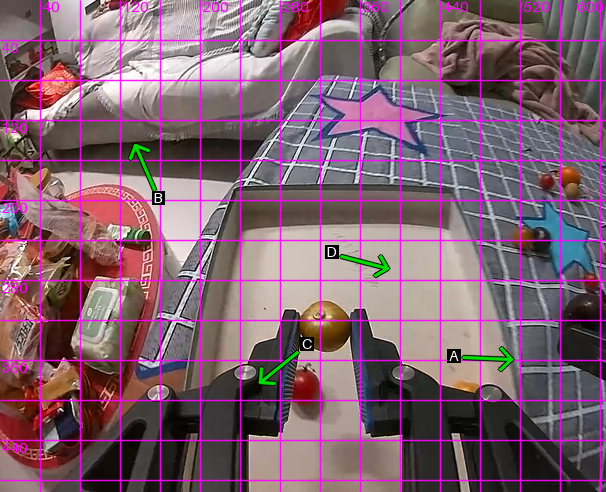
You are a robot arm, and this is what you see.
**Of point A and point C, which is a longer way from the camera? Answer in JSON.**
{"answer": "point A"}

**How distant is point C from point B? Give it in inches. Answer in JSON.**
{"answer_in": 73.3}

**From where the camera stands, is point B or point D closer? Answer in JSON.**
{"answer": "point D"}

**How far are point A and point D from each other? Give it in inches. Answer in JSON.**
{"answer_in": 4.9}

